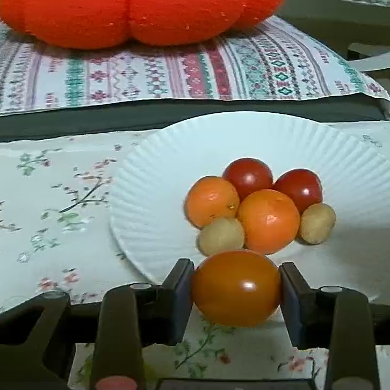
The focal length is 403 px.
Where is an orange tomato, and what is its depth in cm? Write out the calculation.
Location: (235, 287)
Edge pixels: (236, 249), (236, 327)
Span in pixels = 327 - 249 = 78 px
Real span: about 2.9 cm
Distance from the camera = focal length * real span / span in pixels = 403 * 2.9 / 78 = 15.0 cm
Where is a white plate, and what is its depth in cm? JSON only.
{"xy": [162, 181], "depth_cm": 29.1}
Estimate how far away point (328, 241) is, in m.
0.276
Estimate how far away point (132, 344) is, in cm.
7.5
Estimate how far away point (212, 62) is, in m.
0.417
